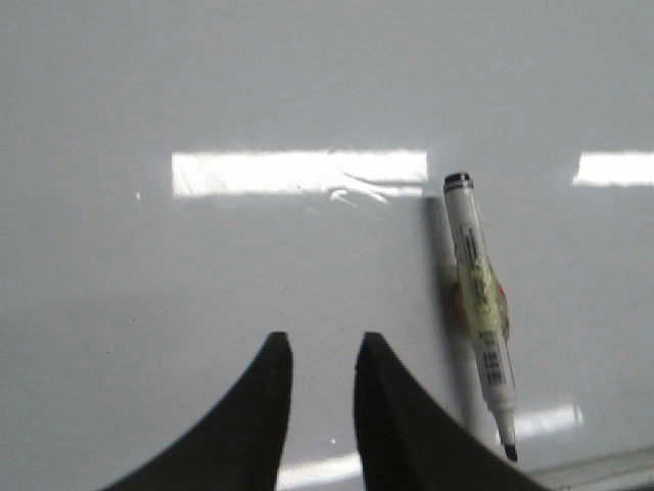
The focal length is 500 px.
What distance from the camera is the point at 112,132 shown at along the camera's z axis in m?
0.217

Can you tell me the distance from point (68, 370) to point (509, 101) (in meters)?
0.269

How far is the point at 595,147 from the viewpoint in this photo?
1.053ft

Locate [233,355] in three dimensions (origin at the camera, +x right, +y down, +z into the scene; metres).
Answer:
(-0.039, 0.055, 0.212)

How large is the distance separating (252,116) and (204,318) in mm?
98

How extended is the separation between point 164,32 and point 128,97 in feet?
0.127

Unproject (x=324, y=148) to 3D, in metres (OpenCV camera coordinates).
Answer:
(-0.002, -0.038, 0.252)

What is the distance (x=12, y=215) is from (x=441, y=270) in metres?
0.193

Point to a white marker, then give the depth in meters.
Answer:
(480, 308), 0.240 meters

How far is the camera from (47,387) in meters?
0.192

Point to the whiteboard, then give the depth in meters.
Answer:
(255, 92), 0.246 meters

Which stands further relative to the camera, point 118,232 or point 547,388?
point 547,388

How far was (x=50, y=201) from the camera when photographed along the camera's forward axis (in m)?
0.202

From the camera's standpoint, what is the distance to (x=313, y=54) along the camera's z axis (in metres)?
0.263

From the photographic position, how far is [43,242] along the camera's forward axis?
199 mm

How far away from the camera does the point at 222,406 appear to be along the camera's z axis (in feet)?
0.264

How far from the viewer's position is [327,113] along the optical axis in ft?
0.844

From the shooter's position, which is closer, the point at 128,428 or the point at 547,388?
the point at 128,428

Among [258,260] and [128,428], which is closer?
[128,428]
